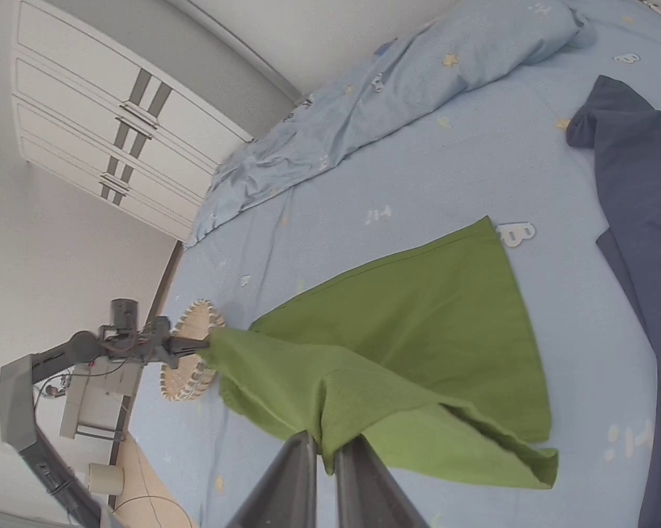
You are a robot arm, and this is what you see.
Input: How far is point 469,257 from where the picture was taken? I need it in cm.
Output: about 32.4 centimetres
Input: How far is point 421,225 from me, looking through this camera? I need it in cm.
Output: about 40.6 centimetres
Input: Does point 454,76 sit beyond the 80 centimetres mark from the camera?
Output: nope
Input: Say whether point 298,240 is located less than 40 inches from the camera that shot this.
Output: yep
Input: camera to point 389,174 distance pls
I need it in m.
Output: about 0.515 metres
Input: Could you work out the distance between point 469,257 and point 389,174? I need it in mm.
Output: about 257 millimetres
